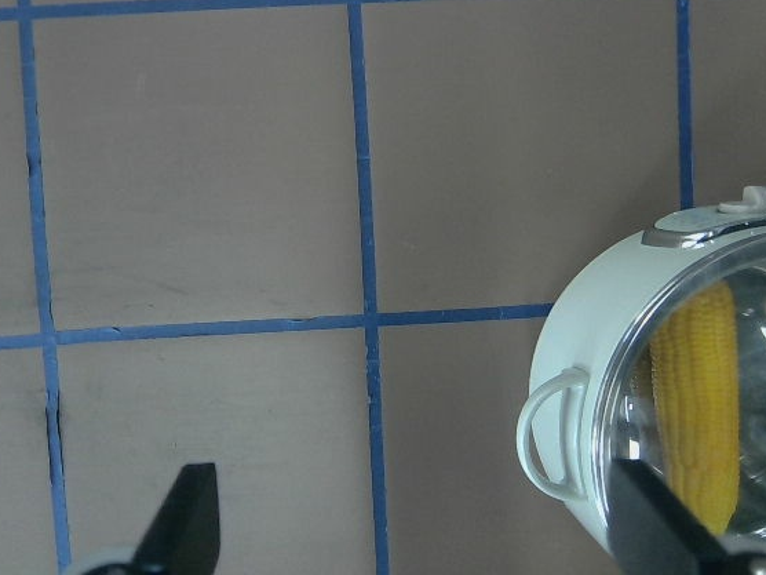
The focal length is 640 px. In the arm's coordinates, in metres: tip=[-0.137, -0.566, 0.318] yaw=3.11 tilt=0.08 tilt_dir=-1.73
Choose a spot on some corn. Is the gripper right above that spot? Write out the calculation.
Corn: at (695, 378)
Spot straight below the gripper: (370, 309)
Offset right in the picture ≈ 0.196 m
Offset up in the picture ≈ -0.033 m
Picture right, in the arm's axes = (cos(yaw), sin(yaw)) = (cos(3.11), sin(3.11)) = (-1.000, 0.032)
Picture up, in the arm's axes = (-sin(yaw), cos(yaw)) = (-0.032, -1.000)
Move = offset right * picture right + offset up * picture up = 0.196 * (-1.000, 0.032) + (-0.033) * (-0.032, -1.000) = (-0.195, 0.039) m
Goal = tip + move = (-0.137, -0.566) + (-0.195, 0.039) = (-0.332, -0.527) m
Distance to move = sqrt((-0.195)^2 + 0.039^2) = 0.199 m
Lined up (within 0.02 m)? 0.199 >= 0.02, so no
